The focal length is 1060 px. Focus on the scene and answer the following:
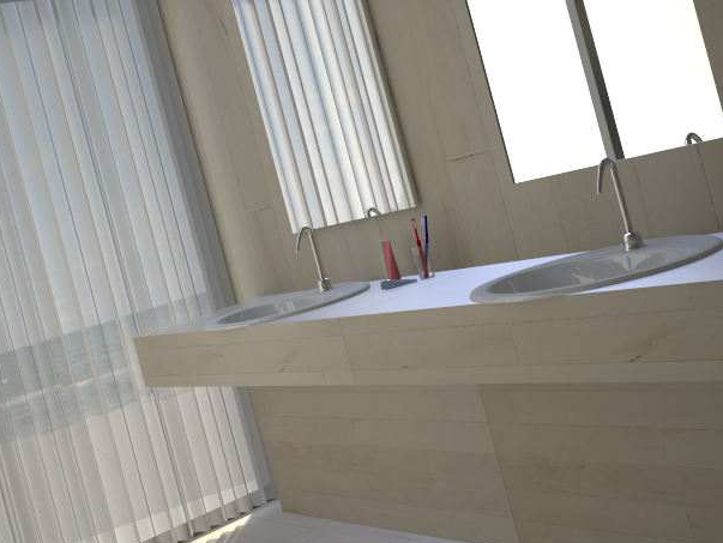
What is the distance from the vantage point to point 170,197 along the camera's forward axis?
3.84m

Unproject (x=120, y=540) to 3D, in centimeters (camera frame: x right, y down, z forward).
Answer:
(-82, 91, 367)

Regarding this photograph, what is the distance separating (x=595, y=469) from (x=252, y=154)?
1699mm

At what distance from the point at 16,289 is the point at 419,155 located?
1.42m

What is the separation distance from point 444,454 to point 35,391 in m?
1.37

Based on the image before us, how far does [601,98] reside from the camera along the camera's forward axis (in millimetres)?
2560

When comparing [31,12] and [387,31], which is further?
[31,12]

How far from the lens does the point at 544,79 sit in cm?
268

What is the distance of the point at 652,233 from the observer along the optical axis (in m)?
2.55

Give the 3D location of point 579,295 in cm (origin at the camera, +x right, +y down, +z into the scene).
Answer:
(42, 4, 206)

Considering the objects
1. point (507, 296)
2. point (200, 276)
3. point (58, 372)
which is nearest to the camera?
point (507, 296)

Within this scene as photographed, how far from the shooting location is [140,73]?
12.7 ft

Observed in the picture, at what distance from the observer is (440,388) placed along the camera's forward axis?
3083 millimetres

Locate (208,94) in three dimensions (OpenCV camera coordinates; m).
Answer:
(-0.57, -0.66, 3.89)

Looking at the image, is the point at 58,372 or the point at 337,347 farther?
the point at 58,372

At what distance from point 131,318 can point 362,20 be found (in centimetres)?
137

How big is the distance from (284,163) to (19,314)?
1.01m

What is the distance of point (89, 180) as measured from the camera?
3.69m

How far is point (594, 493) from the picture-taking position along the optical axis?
2729 millimetres

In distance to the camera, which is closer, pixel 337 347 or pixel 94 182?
pixel 337 347

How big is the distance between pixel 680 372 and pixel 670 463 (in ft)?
2.15

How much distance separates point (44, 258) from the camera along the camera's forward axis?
359cm

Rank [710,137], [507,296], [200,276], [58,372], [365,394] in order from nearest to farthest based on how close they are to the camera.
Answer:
[507,296], [710,137], [365,394], [58,372], [200,276]
